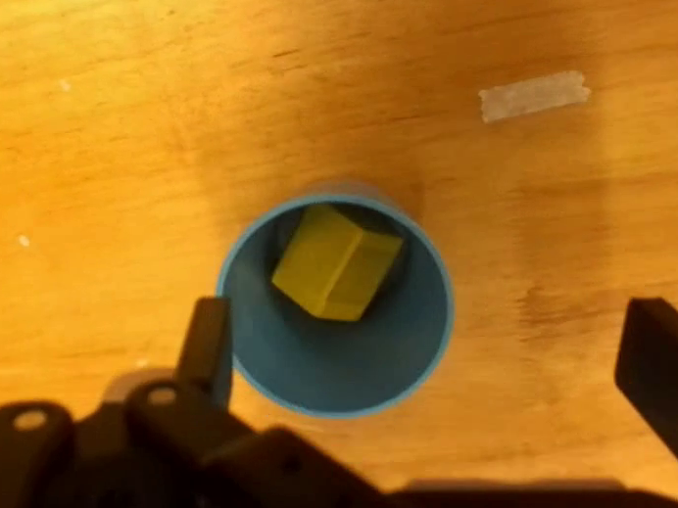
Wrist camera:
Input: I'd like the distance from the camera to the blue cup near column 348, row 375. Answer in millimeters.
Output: About 270mm.
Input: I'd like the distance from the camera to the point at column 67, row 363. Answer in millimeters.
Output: About 345mm.
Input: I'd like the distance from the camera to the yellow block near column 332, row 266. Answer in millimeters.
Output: About 285mm.
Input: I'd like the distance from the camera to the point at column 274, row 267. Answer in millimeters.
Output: About 301mm.
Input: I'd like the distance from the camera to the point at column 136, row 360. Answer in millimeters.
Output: About 343mm.
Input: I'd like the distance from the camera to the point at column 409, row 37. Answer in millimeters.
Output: About 295mm.
